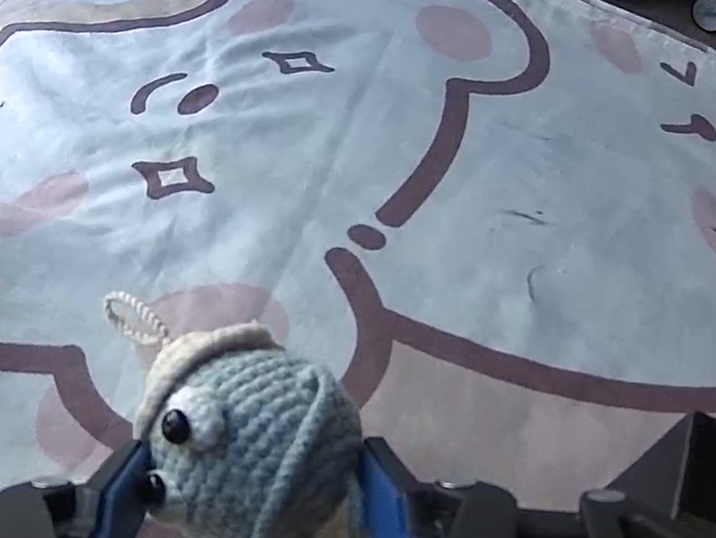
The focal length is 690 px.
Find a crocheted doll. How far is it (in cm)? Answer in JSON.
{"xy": [251, 433], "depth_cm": 12.1}
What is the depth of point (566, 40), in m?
0.345
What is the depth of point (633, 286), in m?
0.244
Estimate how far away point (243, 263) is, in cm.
24.9
